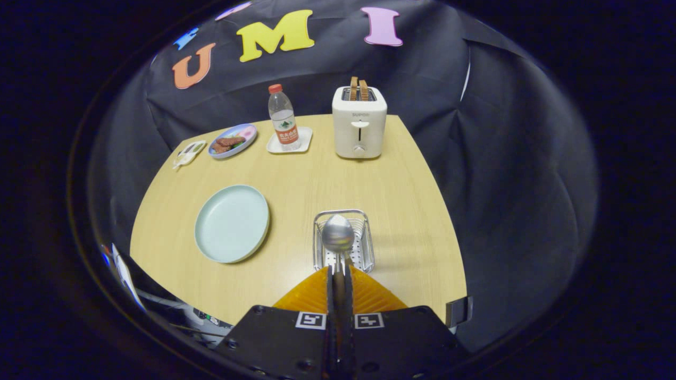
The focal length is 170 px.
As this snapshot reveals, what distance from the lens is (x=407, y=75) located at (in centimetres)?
53.7

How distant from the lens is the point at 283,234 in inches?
12.57

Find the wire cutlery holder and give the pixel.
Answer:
(364,248)

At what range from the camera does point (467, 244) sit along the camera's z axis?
2.192 feet

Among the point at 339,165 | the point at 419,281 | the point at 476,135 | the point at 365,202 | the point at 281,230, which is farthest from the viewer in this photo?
the point at 476,135

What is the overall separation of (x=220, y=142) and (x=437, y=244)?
0.748 metres

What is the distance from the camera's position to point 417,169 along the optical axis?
0.415 meters

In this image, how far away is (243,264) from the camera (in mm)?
272

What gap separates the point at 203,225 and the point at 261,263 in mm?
200

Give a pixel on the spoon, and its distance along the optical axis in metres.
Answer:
(339, 233), 0.173 metres

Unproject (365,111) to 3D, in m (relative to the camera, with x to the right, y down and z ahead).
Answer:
(0.055, -0.189, 0.319)

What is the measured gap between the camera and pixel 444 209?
33.3 centimetres

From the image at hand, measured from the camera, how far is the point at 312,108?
0.705 meters

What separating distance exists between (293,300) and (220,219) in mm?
359

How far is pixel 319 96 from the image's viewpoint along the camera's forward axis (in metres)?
0.657

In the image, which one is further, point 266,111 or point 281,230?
point 266,111

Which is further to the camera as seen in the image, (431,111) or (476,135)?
(431,111)

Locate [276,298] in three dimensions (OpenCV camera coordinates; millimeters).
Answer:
(-112, 221, 229)

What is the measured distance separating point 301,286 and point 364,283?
0.045 metres
